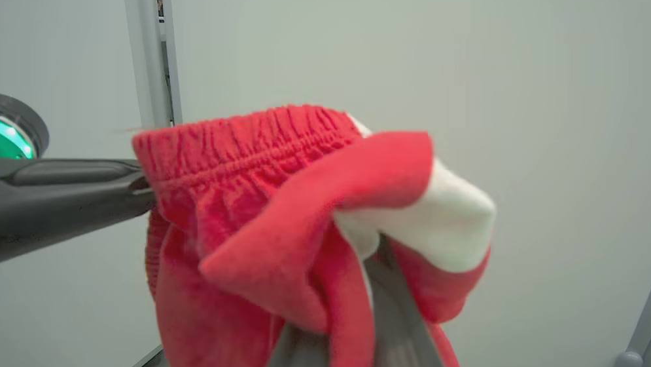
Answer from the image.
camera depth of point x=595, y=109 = 0.462 m
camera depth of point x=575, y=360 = 0.554 m
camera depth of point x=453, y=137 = 0.551 m
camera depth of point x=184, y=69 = 0.719 m
